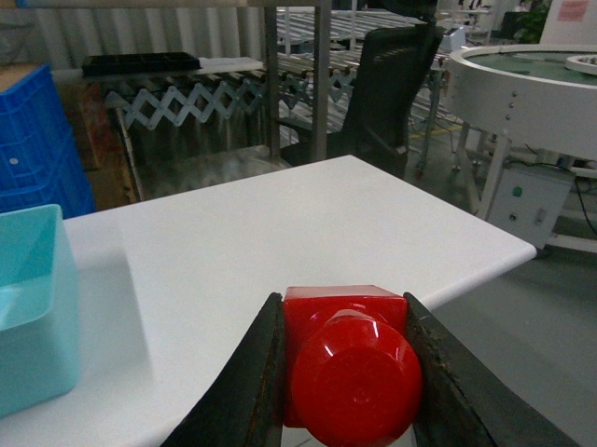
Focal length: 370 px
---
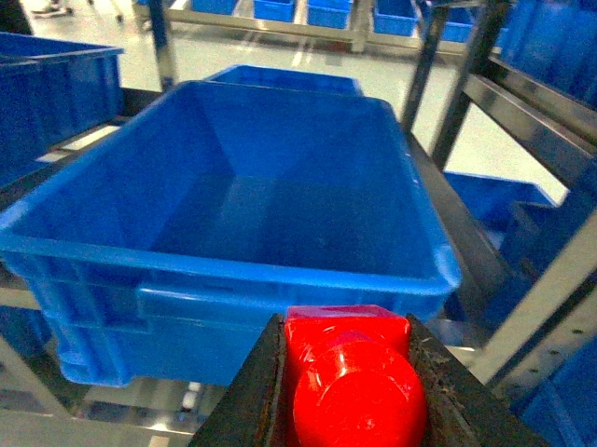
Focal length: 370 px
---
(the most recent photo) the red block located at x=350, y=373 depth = 7.1 cm
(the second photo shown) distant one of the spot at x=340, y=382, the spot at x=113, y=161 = The spot at x=113, y=161
